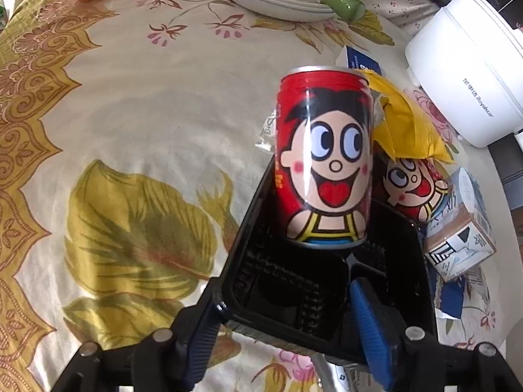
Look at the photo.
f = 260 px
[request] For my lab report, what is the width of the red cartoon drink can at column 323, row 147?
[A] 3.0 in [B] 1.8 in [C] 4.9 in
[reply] [B]
